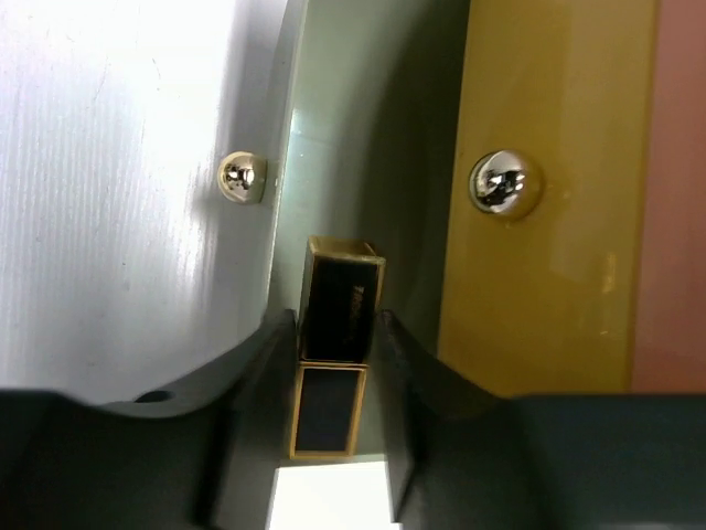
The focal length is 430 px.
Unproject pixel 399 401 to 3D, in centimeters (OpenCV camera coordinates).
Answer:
(0.9, 2.6, 8.8)

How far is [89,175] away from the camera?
0.212 meters

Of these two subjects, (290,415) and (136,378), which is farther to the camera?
(136,378)

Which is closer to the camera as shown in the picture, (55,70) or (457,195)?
(457,195)

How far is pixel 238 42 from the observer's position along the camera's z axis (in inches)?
9.38

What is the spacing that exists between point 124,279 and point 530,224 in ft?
0.630

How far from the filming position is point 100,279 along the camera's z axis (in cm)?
21.4

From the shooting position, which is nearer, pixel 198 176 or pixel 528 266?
pixel 528 266

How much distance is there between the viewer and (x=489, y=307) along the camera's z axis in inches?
5.85

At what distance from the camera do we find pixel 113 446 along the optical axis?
4.5cm

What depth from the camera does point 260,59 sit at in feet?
0.796

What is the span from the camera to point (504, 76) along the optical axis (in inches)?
6.06

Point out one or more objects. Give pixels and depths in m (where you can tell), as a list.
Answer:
- black-and-gold case (335, 331): 0.137 m
- open drawer (331, 133)

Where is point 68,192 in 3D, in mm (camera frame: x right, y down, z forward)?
(-139, -38, 208)

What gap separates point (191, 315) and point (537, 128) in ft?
0.611

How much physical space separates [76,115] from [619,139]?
0.758 ft

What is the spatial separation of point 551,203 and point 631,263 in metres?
0.031

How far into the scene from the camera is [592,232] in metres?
0.115
